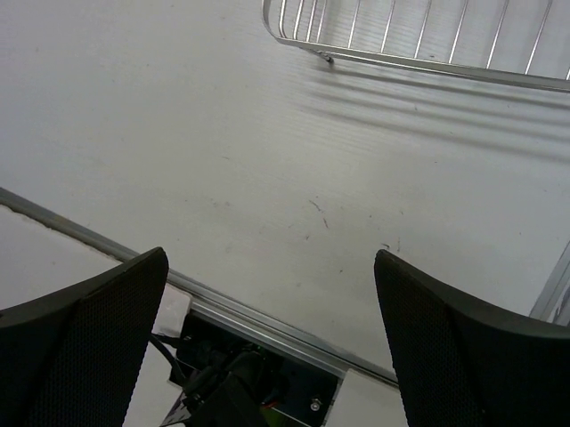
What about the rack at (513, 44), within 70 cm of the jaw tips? yes
